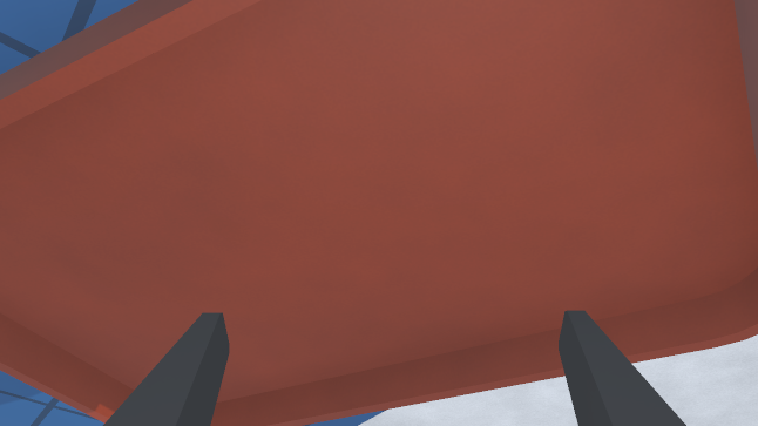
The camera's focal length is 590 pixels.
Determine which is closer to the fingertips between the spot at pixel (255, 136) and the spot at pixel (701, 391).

The spot at pixel (255, 136).

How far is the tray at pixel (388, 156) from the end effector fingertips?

4.6 cm.

